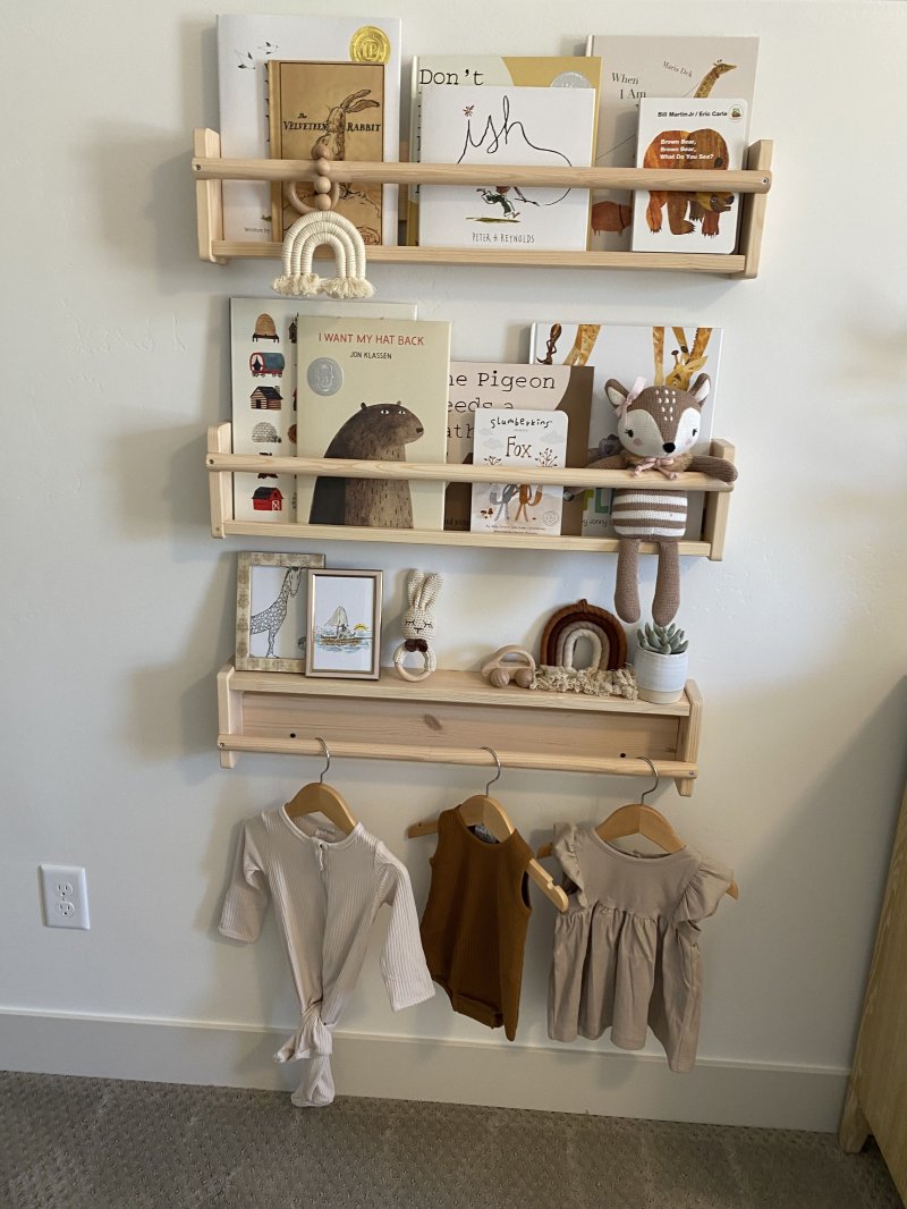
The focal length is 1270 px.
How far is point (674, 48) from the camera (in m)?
1.70
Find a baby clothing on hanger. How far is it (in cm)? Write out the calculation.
Position in the image: (324, 926)
Opposite edges: (301, 819), (331, 1099)
Apparent size = √((331 − 301)² + (1099 − 819)²) = 282 px
True size ≈ 44.8 cm
Distance from the camera = focal length × true size ÷ apparent size = 1270 × 44.8 ÷ 282 = 201.8 cm
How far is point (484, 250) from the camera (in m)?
1.73
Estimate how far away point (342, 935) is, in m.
2.00
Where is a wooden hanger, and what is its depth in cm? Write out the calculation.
Position in the image: (641, 826)
Opposite edges: (542, 845), (736, 884)
Apparent size = √((736 − 542)² + (884 − 845)²) = 198 px
True size ≈ 30.1 cm
Distance from the camera = focal length × true size ÷ apparent size = 1270 × 30.1 ÷ 198 = 193.1 cm
